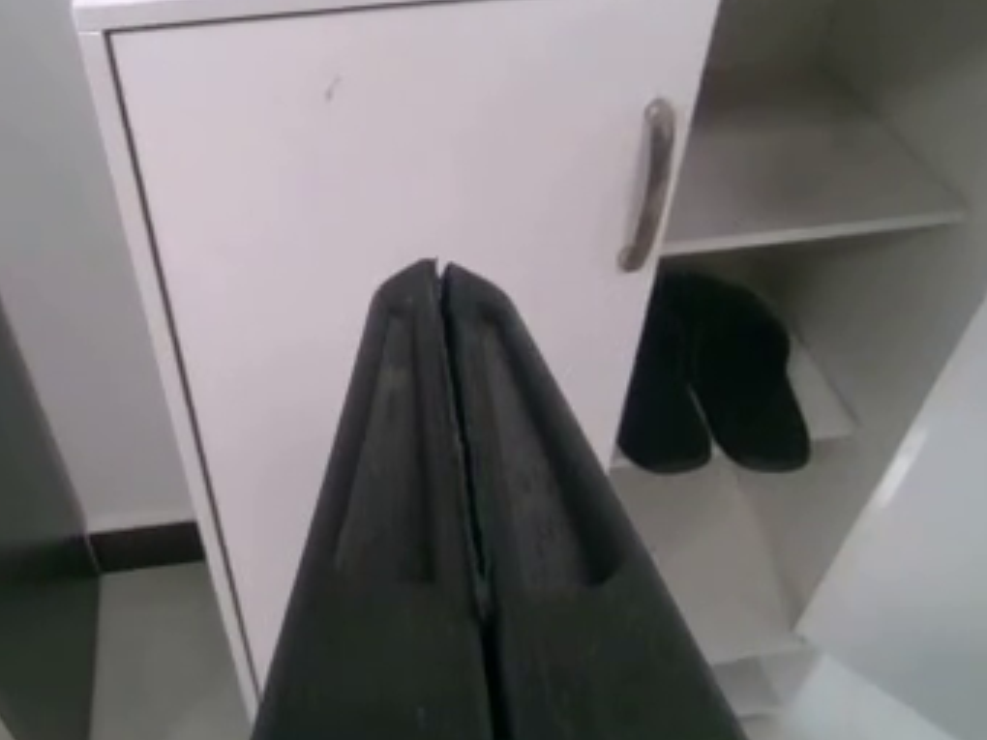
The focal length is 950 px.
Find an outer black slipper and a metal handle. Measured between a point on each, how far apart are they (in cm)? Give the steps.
Outer black slipper: pixel (735, 335), depth ≈ 80.1 cm
Metal handle: pixel (660, 117), depth ≈ 43.2 cm
Offset in the image plane ≈ 20.4 cm
Depth offset = 80.1 - 43.2 = 36.9 cm
Total distance = sqrt(offset in the image plane^2 + depth offset^2) = sqrt(20.4^2 + 36.9^2) = 42.2 cm
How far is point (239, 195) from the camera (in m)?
0.44
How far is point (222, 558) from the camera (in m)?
0.66
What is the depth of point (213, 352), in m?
0.51
